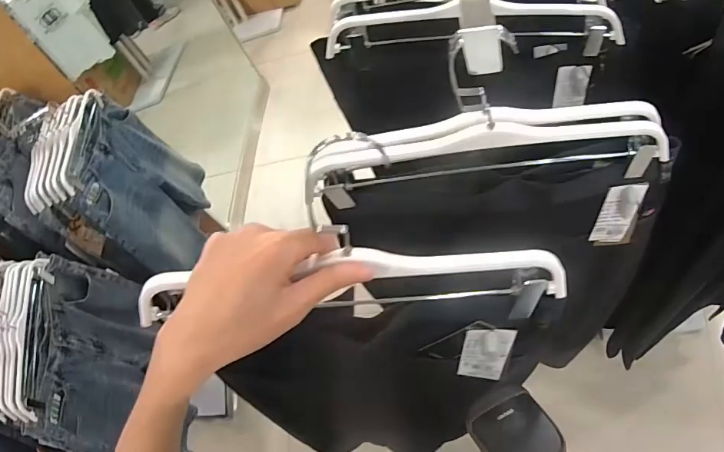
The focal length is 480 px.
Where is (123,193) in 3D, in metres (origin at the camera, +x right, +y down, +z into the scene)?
(-0.651, -0.099, 1.173)

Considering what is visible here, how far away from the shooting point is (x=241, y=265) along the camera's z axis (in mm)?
301

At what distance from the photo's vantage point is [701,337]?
51.68 inches

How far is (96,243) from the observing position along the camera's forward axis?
1.201 m

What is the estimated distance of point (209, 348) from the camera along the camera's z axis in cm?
28.3

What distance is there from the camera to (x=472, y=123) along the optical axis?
39.5 centimetres

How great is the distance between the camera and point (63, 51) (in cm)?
206.3

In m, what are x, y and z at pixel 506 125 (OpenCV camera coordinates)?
(0.122, -0.089, 0.391)

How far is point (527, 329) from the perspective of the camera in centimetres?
41.6

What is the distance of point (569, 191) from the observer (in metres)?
0.450

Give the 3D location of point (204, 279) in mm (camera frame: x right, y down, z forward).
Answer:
(-106, 33, 305)

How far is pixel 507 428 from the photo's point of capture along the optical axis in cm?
37.6
